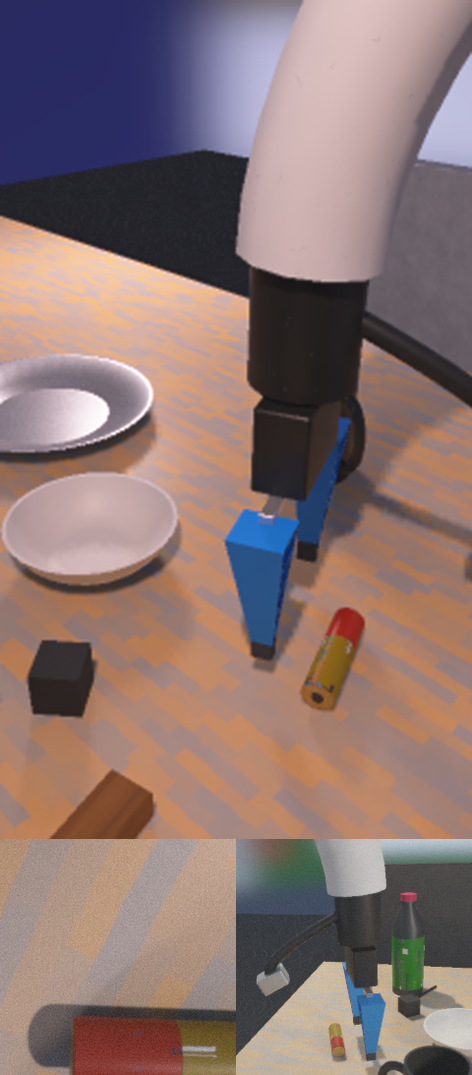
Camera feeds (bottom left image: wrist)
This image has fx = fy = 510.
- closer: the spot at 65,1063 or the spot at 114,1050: spot at 114,1050
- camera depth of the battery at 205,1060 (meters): 0.130
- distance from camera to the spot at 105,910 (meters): 0.132
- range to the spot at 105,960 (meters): 0.138
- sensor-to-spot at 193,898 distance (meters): 0.134
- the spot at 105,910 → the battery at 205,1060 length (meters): 0.046
